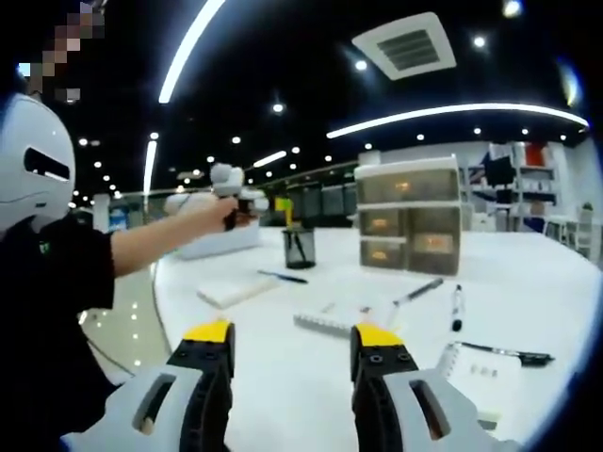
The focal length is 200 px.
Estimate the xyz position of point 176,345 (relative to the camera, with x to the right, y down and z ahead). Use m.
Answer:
(-0.144, 0.136, 0.182)

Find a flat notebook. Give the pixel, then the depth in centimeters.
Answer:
(236, 290), 33.1 centimeters

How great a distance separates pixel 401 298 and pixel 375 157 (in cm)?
567.6

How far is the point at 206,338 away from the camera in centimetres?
8.3

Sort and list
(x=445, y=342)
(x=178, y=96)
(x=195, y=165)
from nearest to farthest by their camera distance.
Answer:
(x=445, y=342) → (x=178, y=96) → (x=195, y=165)

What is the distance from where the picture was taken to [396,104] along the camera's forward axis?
2690mm

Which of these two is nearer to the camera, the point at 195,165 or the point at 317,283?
the point at 317,283

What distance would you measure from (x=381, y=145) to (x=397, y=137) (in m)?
0.588

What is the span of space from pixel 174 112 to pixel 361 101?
321.1 cm

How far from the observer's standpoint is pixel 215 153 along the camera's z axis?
4592 millimetres

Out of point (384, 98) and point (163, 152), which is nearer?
point (384, 98)

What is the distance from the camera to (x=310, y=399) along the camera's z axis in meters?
0.116

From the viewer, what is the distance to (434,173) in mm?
290

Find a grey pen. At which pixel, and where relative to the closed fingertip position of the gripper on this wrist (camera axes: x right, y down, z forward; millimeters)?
[418,290], offset (189, 38, 143)

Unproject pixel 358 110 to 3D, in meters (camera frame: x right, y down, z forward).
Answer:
(1.175, -2.294, 3.100)

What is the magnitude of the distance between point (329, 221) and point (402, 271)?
5237 mm

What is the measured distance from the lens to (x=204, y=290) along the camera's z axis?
13.03 inches

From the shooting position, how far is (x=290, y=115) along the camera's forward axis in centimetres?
332.0

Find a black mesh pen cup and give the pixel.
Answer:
(299, 247)

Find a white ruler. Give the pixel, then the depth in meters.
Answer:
[324, 323], 0.217 meters

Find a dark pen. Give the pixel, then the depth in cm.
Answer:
[283,278], 42.6 cm

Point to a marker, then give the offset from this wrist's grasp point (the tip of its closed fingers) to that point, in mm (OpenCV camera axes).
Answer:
(456,305), offset (213, 46, 70)

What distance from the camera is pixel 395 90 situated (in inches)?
90.72
